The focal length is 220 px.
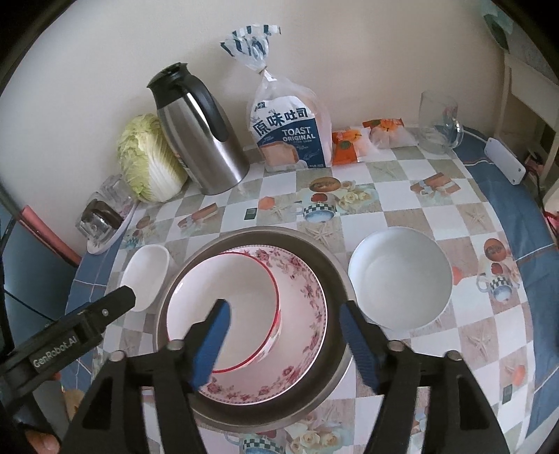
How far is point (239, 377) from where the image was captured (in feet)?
0.613

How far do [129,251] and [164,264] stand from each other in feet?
0.653

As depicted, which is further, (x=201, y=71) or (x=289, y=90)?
(x=201, y=71)

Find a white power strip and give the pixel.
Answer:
[503,164]

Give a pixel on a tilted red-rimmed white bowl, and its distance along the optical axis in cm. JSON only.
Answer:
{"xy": [238, 279], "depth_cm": 22.5}

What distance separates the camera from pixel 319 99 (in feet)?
0.977

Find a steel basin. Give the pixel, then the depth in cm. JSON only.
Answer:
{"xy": [266, 233], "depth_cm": 26.5}

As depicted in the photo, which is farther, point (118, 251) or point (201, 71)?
point (118, 251)

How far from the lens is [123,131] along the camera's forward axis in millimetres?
316

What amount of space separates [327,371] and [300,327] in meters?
0.061

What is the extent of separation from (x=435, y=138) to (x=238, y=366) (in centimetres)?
49.5

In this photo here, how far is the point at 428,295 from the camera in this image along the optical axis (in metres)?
0.189

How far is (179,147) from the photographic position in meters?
0.334

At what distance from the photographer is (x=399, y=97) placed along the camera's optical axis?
35.3 cm

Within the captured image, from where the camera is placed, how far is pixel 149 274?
0.327m

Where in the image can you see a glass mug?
(437,122)

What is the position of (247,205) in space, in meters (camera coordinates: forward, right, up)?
(0.375, -0.064, 0.072)

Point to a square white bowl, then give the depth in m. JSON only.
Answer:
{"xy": [147, 276], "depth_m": 0.324}

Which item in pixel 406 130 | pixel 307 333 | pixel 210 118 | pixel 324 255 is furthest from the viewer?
pixel 406 130

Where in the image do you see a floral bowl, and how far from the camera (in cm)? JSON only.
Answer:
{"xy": [304, 314], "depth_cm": 21.4}

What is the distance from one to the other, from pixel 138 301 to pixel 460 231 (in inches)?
20.54

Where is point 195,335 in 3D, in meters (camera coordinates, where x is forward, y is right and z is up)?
(0.078, -0.036, -0.037)

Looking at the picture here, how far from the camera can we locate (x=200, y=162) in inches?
14.27
